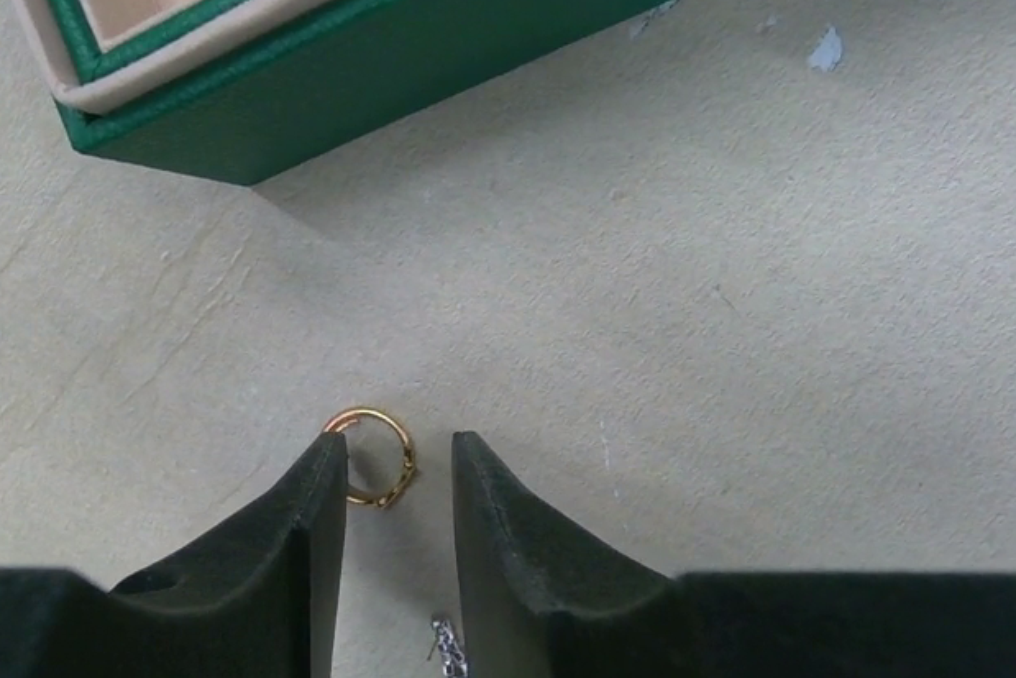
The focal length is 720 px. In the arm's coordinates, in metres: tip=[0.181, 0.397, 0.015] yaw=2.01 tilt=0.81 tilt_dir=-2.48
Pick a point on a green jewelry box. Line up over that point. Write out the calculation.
Green jewelry box: pixel (215, 87)
Going straight down, the gripper lands at: (404, 441)
Gap right in the picture ≈ -0.012 m
Gap up in the picture ≈ 0.060 m
Picture right, in the arm's axes = (cos(yaw), sin(yaw)) = (cos(2.01), sin(2.01)) = (-0.425, 0.905)
Picture up, in the arm's axes = (-sin(yaw), cos(yaw)) = (-0.905, -0.425)
Move = gap right * picture right + gap up * picture up = -0.012 * (-0.425, 0.905) + 0.060 * (-0.905, -0.425) = (-0.049, -0.036) m
New position = tip + move = (0.181, 0.397) + (-0.049, -0.036) = (0.132, 0.361) m
Distance to move = sqrt((-0.049)^2 + (-0.036)^2) = 0.061 m
Lined up to begin with (within 0.02 m)? 0.061 >= 0.02, so no
